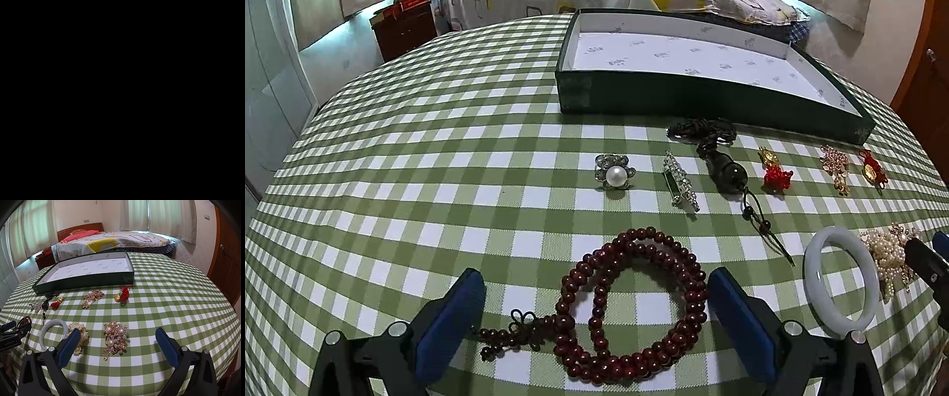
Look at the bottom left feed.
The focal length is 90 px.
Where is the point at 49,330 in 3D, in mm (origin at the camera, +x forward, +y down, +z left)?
(139, 53, 133)

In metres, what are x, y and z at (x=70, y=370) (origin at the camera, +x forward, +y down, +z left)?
(0.093, 0.094, 0.067)

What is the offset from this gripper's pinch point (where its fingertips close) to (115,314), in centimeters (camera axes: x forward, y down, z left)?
(3.3, -1.7, 0.4)

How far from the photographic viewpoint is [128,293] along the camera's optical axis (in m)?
0.189

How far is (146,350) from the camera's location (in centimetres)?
11.3

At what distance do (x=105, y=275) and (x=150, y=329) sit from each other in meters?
0.146

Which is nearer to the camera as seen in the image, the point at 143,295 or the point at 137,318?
the point at 137,318

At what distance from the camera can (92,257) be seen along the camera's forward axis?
1.168ft

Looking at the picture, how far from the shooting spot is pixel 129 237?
709 mm

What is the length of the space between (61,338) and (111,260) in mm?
329

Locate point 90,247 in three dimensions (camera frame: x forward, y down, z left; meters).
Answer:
(0.491, -0.359, 0.169)

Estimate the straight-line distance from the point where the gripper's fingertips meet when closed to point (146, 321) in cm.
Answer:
5.1

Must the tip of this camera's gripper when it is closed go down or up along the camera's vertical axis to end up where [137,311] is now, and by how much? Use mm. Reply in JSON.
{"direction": "up", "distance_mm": 23}

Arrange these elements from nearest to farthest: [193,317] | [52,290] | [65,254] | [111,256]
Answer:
[193,317]
[52,290]
[111,256]
[65,254]

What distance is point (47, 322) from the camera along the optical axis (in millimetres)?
142

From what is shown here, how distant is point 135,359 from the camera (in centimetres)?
10.6

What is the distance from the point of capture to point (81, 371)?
94mm

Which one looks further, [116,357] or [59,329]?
[59,329]

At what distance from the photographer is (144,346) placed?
0.386 feet

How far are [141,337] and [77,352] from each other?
98 mm

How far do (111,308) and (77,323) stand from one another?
0.219ft

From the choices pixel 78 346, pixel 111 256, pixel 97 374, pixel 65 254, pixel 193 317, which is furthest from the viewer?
pixel 65 254

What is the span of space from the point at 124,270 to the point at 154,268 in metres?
0.110

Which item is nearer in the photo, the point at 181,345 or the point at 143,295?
the point at 181,345

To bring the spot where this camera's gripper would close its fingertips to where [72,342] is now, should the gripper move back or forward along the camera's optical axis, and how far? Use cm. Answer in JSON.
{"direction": "back", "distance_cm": 4.4}

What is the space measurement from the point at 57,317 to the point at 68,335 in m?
0.064

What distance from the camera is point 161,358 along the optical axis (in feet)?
0.328
